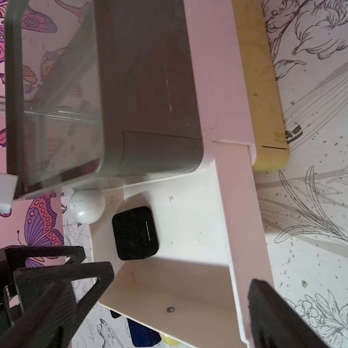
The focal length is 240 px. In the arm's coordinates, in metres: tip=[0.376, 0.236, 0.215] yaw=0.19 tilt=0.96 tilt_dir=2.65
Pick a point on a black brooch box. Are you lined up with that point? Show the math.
Black brooch box: at (135, 233)
Where the gripper would land, going straight down: (322, 227)
Offset right in the picture ~ -0.159 m
Offset up in the picture ~ -0.017 m
Picture right, in the arm's axes = (cos(yaw), sin(yaw)) = (cos(0.19), sin(0.19)) = (0.982, 0.189)
Picture up, in the arm's axes = (-sin(yaw), cos(yaw)) = (-0.189, 0.982)
Move = offset right * picture right + offset up * picture up = -0.159 * (0.982, 0.189) + (-0.017) * (-0.189, 0.982) = (-0.153, -0.047) m
Target = tip + move = (0.376, 0.236) + (-0.153, -0.047) = (0.223, 0.189) m
Length of the move = sqrt((-0.153)**2 + (-0.047)**2) = 0.160 m
Lined up (within 0.02 m)? 0.160 >= 0.02, so no
